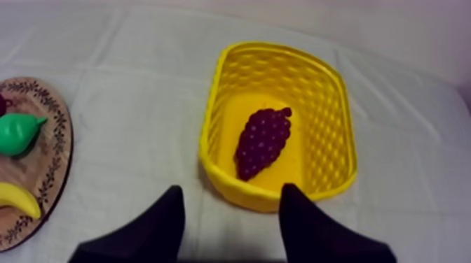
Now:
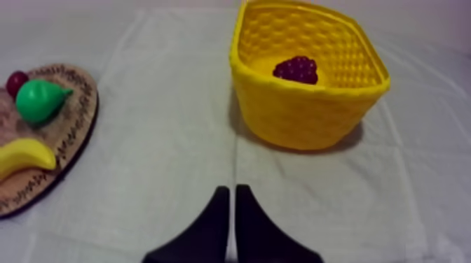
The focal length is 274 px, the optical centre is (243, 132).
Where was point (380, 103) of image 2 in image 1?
hidden
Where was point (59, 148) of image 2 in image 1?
[40, 189]
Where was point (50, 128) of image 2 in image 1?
[29, 160]
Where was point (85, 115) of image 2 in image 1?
[61, 154]
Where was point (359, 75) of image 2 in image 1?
[332, 143]
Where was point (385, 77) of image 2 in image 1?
[353, 170]
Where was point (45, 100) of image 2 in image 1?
[21, 139]
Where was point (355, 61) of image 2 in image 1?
[331, 123]
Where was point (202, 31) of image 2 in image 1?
[182, 45]
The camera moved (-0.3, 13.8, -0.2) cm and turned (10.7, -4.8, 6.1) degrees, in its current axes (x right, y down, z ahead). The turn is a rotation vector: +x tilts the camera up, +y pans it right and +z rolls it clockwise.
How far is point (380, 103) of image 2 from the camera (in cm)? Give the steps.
Match in image 1: hidden, so can't triangulate
Depth ~ 39.1 cm
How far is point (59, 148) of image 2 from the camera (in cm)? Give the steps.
Match in image 1: (40, 189)
Lens distortion: too large to triangulate
Depth ~ 29.1 cm
